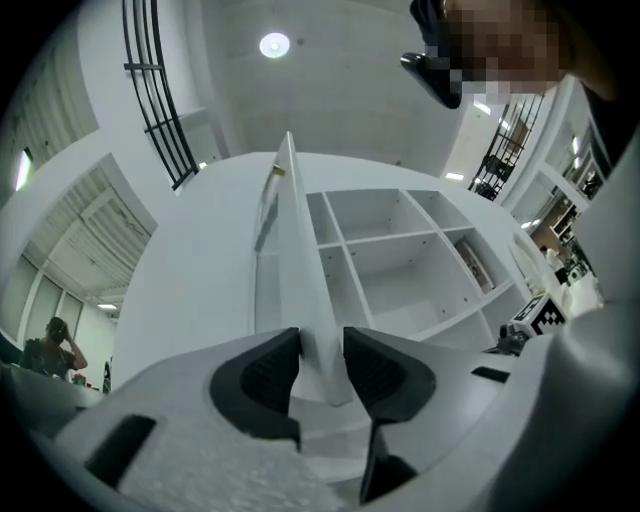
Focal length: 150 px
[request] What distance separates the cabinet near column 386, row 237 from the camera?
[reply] ~0.485 meters
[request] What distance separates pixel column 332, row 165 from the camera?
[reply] ~1.438 meters
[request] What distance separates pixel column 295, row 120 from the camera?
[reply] ~3.416 meters
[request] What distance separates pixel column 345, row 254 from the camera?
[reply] ~0.441 meters
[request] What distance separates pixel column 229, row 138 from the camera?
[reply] ~2.577 meters
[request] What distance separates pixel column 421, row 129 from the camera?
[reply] ~3.436 meters
